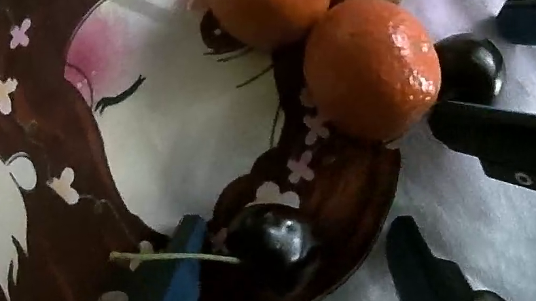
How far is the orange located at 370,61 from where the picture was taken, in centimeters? Estimated at 10.2 cm.
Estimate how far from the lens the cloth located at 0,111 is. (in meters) Depth: 0.113 m.
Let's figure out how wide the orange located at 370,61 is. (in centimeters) That'd be about 3.9 cm.
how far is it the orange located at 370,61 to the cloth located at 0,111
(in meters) Roughly 0.124 m.
